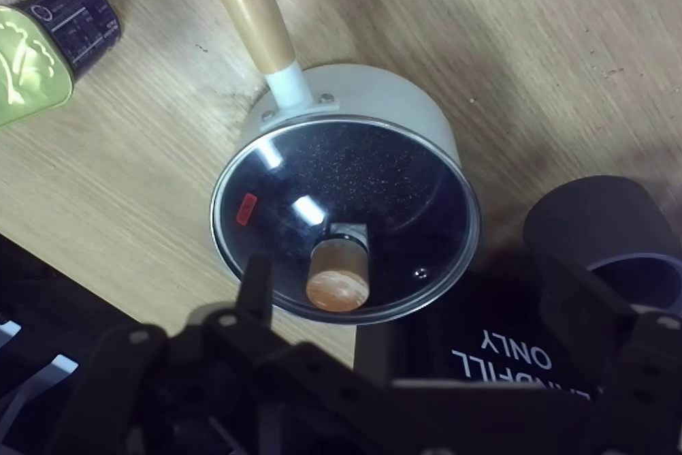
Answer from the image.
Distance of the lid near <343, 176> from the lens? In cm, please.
28.6 cm
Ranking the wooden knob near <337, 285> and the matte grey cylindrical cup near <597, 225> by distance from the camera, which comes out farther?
the matte grey cylindrical cup
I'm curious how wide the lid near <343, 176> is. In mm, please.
165 mm
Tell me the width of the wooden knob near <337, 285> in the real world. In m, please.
0.034 m
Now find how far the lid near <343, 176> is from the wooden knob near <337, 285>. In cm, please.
6.3 cm
